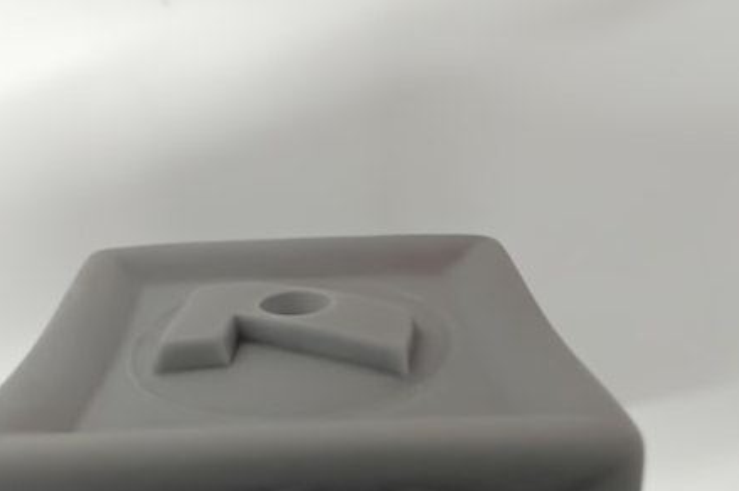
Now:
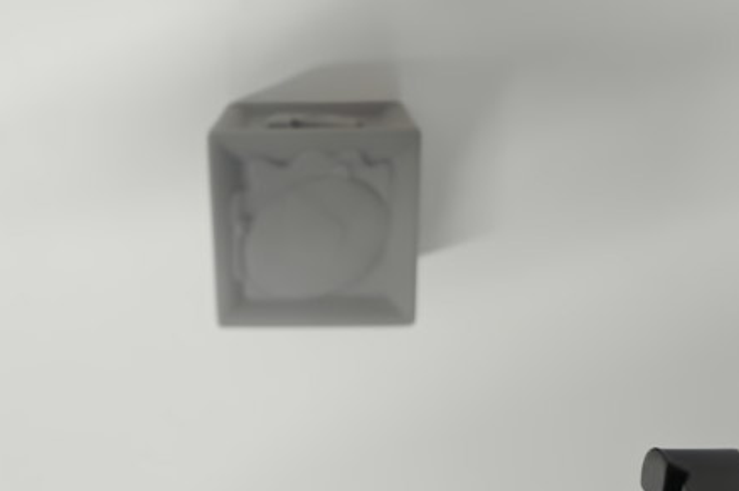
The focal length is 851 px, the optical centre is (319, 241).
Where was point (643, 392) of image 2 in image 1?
out of view
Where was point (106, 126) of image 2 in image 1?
out of view
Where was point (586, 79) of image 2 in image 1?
out of view
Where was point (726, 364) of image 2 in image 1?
out of view
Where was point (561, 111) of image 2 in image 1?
out of view
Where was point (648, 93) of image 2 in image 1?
out of view
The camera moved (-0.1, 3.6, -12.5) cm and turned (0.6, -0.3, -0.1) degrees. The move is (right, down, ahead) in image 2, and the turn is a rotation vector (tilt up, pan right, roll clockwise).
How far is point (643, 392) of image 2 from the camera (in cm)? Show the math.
Same point in image 1: out of view, so can't triangulate
Depth by eye ≈ 29.4 cm
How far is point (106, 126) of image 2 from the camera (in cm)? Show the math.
Same point in image 1: out of view, so can't triangulate
Depth by eye ≈ 26.8 cm
